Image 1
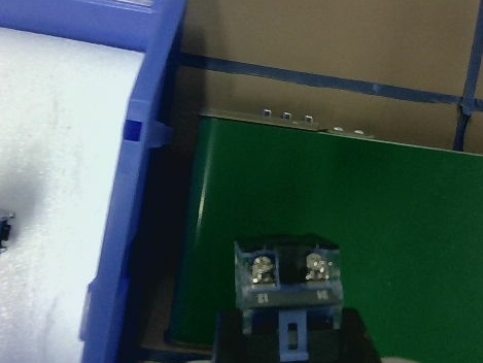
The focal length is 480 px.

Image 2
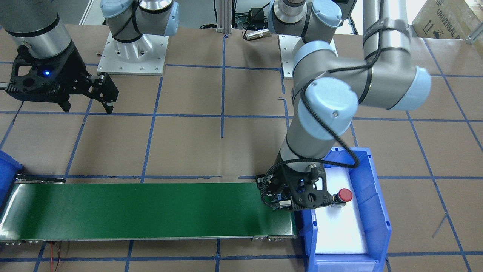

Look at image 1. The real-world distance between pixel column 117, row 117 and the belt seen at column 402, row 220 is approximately 21.2 centimetres.
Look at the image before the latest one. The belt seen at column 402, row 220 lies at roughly 32.1 centimetres from the camera.
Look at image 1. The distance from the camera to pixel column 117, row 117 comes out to 34.5 centimetres.
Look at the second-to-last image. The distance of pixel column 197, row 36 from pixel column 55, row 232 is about 18.3 centimetres.
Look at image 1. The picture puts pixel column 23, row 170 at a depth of 34.5 centimetres.
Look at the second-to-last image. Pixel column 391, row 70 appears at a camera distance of 38.5 centimetres.
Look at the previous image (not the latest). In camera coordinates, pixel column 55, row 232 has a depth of 34.9 centimetres.
